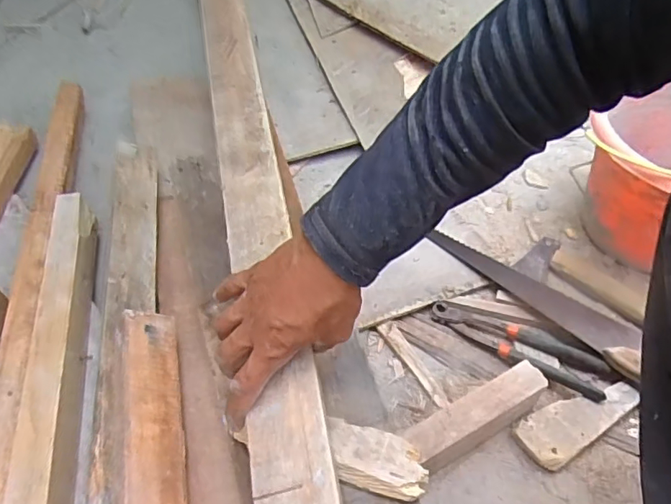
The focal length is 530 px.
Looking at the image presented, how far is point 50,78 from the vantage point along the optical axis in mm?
1158

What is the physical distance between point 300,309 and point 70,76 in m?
1.042

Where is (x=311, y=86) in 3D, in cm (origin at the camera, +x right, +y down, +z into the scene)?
(-4.9, -33.7, 107.6)

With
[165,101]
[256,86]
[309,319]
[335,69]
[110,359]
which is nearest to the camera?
[309,319]

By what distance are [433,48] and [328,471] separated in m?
0.775

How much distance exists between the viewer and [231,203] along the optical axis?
0.556 meters

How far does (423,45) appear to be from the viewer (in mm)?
953

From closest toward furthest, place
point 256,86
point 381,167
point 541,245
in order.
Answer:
point 381,167, point 256,86, point 541,245

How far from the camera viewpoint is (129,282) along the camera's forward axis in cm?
64.8

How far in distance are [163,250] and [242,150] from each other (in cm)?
20.5

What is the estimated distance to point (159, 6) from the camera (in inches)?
58.28

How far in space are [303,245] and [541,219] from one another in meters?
0.533

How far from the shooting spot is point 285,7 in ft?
4.722

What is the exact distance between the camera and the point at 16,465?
20.28 inches

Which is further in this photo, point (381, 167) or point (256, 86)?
point (256, 86)

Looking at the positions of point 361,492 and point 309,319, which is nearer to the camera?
point 309,319

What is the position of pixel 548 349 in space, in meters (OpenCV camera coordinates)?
(0.266, 0.122, 0.663)

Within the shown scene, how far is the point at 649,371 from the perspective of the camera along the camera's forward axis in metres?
0.369

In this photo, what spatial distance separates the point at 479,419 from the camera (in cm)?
57.3

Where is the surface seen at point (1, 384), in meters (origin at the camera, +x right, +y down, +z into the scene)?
(-0.363, 0.144, 0.576)

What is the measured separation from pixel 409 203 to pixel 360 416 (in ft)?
0.738

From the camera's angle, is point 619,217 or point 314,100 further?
point 314,100

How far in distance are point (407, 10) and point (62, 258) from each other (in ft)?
2.500
